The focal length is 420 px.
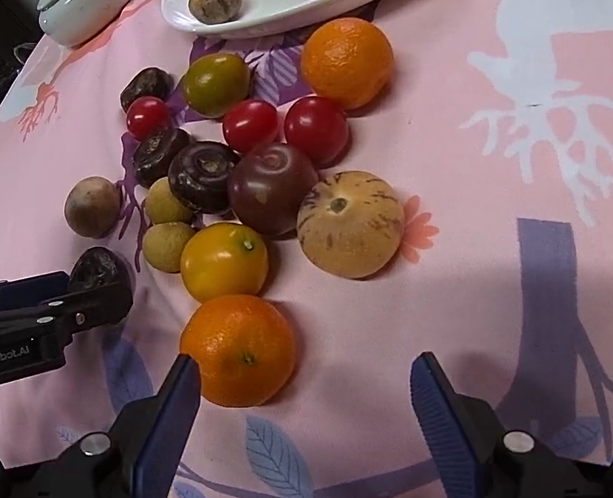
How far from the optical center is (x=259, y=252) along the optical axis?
172 millimetres

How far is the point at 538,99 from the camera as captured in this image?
0.17 metres

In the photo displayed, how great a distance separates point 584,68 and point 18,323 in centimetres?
27.7

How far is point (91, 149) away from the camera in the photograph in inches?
11.79

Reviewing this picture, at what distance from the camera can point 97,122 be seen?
31.1cm

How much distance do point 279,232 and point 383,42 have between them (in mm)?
104

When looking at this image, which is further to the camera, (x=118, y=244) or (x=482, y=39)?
(x=118, y=244)

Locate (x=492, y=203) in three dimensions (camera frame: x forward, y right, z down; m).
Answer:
(0.159, 0.077, -0.019)

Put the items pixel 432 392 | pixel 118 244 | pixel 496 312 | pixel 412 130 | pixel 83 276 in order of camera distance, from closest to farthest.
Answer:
pixel 432 392 < pixel 496 312 < pixel 412 130 < pixel 83 276 < pixel 118 244

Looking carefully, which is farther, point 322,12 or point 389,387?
point 322,12

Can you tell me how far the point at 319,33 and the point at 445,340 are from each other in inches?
5.89

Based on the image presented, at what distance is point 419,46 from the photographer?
20.8cm

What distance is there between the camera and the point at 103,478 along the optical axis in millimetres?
67

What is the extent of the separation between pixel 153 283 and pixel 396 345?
13.6cm

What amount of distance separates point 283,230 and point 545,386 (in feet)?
0.41

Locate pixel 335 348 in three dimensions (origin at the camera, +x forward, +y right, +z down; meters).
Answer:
(0.166, 0.012, 0.040)

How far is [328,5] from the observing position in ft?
0.69

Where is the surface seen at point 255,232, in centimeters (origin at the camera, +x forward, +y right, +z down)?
(17.5, -2.2, -0.7)

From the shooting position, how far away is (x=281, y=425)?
0.530 ft

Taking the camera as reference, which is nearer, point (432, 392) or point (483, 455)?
point (483, 455)

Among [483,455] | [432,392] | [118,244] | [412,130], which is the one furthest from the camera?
[118,244]

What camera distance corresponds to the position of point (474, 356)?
142mm

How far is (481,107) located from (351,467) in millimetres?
169
